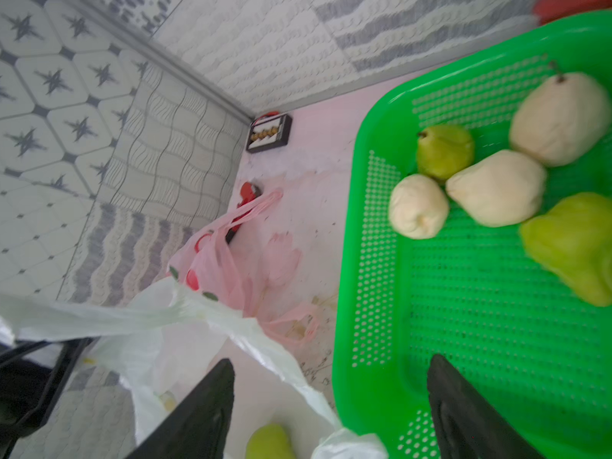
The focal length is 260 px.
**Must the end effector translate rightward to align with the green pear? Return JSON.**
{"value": false}

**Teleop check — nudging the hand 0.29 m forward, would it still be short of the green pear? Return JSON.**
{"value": false}

